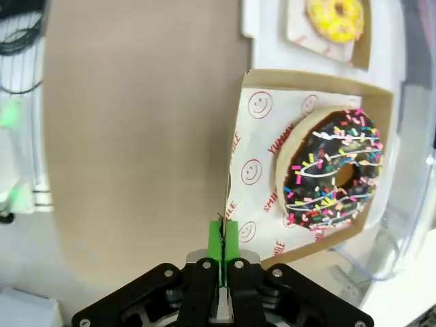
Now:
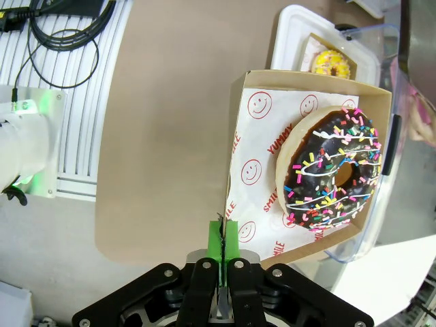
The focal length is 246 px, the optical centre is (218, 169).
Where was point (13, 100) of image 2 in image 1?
out of view
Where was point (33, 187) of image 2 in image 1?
[11, 205]
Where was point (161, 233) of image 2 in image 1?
[135, 250]
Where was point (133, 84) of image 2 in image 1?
[66, 72]
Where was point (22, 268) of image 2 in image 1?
[46, 279]
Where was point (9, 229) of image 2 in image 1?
[28, 242]
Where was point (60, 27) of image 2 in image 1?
[11, 31]
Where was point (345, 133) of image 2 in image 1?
moved
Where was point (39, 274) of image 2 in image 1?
[64, 283]
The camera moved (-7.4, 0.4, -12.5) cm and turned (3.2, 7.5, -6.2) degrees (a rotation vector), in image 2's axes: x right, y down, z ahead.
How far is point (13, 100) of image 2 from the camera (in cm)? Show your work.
In image 1: out of view, so can't triangulate
Depth by eye ≈ 35.4 cm
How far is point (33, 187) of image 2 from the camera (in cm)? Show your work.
In image 1: (11, 205)
Lens distortion: too large to triangulate
Depth by eye ≈ 44.7 cm
